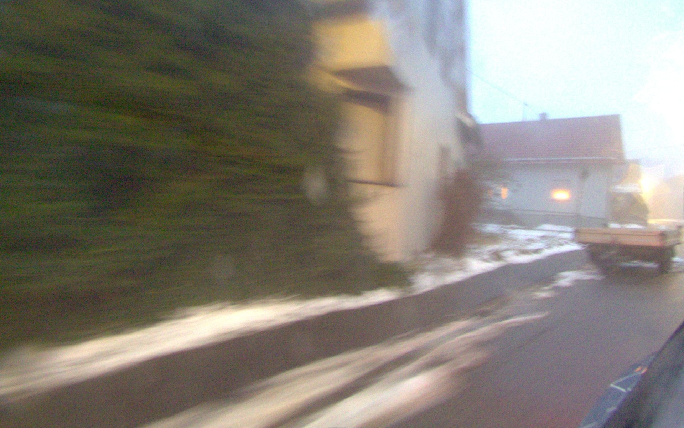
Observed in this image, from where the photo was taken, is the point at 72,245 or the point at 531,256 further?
the point at 531,256

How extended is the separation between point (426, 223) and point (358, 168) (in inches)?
108

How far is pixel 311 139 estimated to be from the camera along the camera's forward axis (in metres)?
5.18

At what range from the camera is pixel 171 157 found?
159 inches

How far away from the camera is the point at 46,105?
308 centimetres

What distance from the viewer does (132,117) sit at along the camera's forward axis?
366cm

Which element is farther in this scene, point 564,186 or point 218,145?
point 564,186

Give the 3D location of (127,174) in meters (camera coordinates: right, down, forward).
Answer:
(-2.37, -0.38, 3.98)

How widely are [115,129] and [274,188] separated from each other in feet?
6.14

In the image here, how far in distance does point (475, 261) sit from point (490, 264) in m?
0.50

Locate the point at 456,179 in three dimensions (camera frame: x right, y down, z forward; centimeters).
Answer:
(292, -70, 864)

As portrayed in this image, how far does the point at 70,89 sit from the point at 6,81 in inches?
18.2

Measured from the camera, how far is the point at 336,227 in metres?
5.33

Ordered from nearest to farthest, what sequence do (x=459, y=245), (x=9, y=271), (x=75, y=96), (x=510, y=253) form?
(x=9, y=271)
(x=75, y=96)
(x=459, y=245)
(x=510, y=253)

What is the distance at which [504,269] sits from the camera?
320 inches

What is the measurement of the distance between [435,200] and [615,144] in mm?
23673

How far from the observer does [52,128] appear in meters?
3.05

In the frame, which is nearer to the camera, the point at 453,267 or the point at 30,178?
the point at 30,178

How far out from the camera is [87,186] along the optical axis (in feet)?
13.4

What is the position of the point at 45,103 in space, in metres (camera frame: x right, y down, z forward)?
(-2.54, -0.89, 3.08)

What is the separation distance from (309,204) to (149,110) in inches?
93.1

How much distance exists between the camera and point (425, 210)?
26.0ft

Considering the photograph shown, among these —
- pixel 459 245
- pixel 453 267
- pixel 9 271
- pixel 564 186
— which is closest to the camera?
pixel 9 271
